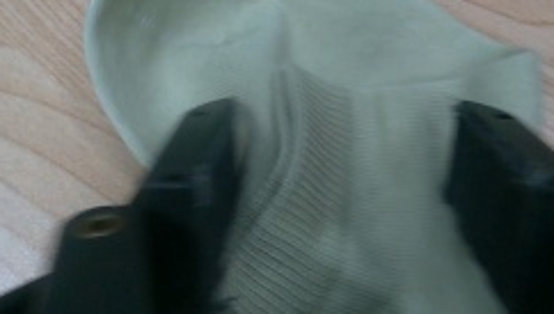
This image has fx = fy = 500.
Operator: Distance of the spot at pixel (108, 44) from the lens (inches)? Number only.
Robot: 3.7
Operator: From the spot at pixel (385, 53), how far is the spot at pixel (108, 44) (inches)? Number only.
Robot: 2.2
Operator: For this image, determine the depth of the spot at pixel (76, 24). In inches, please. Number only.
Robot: 4.8
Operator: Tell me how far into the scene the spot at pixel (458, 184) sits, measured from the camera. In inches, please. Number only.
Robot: 3.4
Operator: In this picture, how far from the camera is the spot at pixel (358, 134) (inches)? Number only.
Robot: 3.7
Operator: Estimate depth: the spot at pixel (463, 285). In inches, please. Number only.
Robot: 3.4
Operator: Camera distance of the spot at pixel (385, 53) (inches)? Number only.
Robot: 3.9
